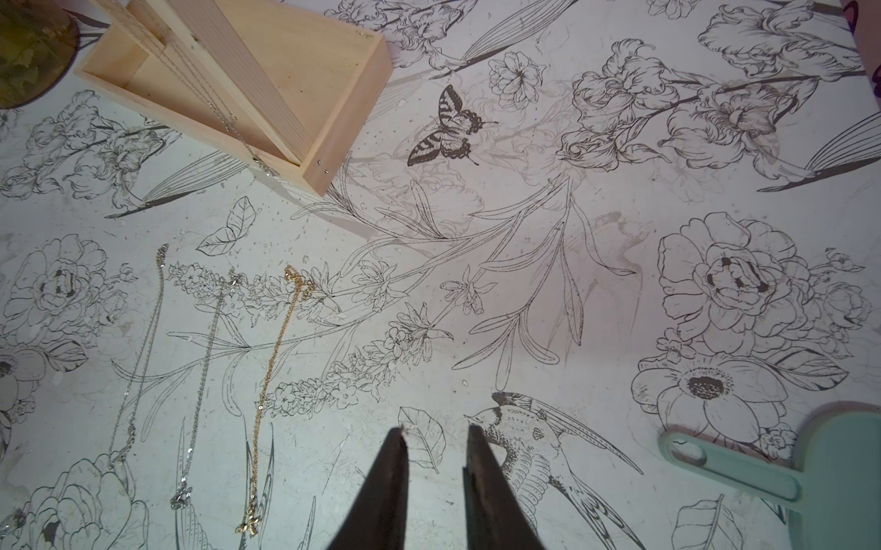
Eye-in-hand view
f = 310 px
Which direction along each gripper axis, and how far, to get the fingertips on the jewelry display stand at column 295, row 69? Round it. Answer: Left by 0.15 m; up by 0.12 m; forward by 0.33 m
